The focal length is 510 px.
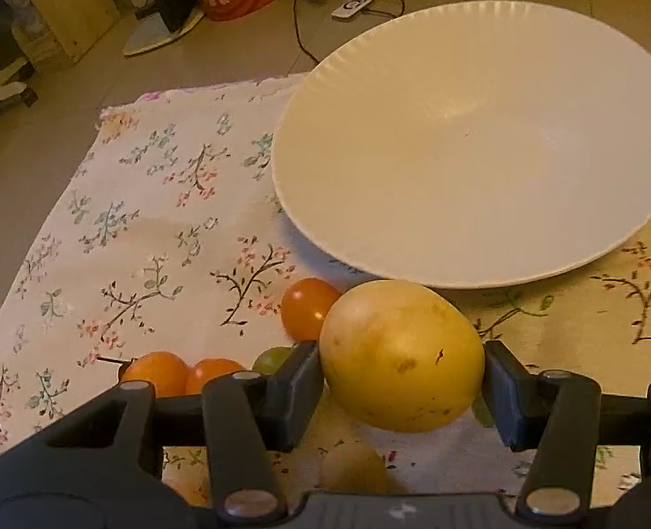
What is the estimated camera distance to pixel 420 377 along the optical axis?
0.396ft

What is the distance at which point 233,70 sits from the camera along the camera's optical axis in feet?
3.462

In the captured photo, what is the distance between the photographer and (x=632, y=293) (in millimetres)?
190

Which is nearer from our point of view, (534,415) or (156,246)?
(534,415)

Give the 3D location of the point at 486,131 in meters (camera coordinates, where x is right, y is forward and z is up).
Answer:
(0.089, 0.271, 0.074)

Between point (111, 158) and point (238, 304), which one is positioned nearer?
point (238, 304)

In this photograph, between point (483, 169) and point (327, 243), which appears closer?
point (327, 243)

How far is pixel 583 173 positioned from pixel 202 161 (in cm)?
24.1

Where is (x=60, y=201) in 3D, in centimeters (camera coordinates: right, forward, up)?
(-22.4, 38.8, 4.9)

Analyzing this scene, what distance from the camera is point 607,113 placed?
22.9 cm

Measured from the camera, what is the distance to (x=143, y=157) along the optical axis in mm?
376

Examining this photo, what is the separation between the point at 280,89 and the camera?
0.366m

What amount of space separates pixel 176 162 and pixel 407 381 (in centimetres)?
28.2

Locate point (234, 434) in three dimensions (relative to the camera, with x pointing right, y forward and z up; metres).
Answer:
(-0.015, 0.079, -0.027)

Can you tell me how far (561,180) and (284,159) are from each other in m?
0.139

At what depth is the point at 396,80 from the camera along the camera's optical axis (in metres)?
0.292

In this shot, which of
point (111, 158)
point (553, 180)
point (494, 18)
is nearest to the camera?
point (553, 180)

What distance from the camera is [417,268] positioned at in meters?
0.197

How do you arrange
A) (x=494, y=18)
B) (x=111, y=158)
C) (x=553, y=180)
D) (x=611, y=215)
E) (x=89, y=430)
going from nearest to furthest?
(x=89, y=430), (x=611, y=215), (x=553, y=180), (x=494, y=18), (x=111, y=158)

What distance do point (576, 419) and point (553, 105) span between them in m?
0.230

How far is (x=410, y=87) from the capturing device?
291mm

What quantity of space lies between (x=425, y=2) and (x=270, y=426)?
1.060 m

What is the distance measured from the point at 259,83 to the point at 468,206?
0.707ft
